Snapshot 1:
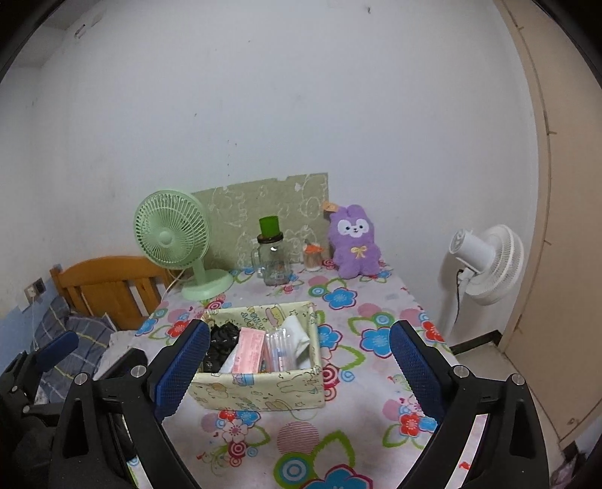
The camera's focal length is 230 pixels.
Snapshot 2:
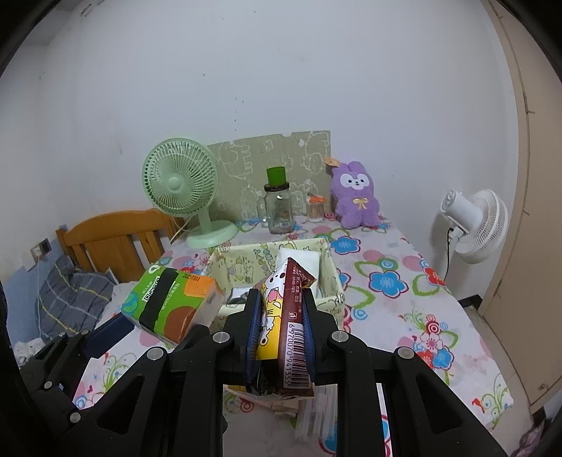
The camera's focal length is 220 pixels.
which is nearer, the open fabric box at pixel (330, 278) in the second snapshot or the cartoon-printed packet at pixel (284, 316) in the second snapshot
the cartoon-printed packet
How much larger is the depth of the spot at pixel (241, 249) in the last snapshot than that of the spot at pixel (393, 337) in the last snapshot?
106 mm
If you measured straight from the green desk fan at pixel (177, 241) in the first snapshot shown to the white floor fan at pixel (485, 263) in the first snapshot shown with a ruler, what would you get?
907 mm
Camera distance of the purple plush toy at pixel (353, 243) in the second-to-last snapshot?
623 mm
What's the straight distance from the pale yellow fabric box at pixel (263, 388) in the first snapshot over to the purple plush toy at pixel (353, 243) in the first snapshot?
463 mm
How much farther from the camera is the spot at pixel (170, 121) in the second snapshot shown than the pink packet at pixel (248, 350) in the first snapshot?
293 mm
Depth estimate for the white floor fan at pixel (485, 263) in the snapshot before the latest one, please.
577 mm
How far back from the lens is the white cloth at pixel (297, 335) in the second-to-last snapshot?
333 mm
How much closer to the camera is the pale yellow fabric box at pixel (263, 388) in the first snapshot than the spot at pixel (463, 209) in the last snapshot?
269 mm
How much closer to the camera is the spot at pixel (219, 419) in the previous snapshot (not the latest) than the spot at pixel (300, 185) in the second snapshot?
431 mm
